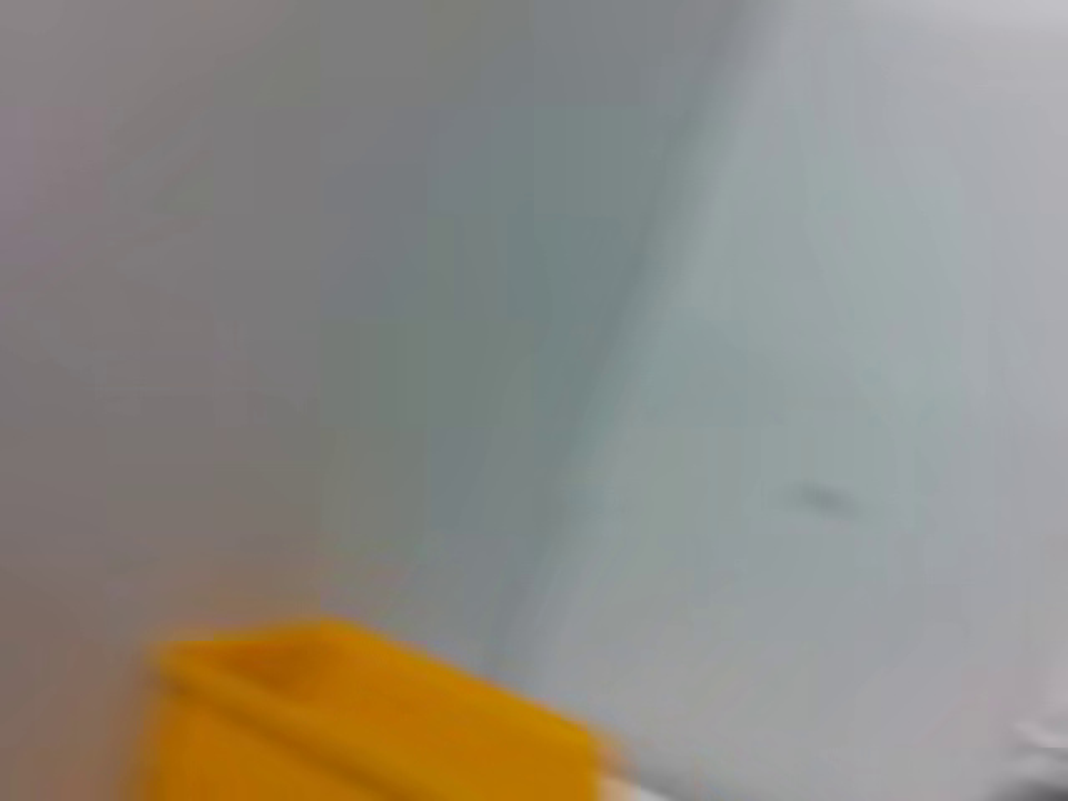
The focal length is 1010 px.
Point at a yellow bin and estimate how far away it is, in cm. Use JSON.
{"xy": [227, 735], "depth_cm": 46.9}
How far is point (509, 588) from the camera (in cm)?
79.8
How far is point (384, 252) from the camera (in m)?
0.522
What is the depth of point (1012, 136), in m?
0.785
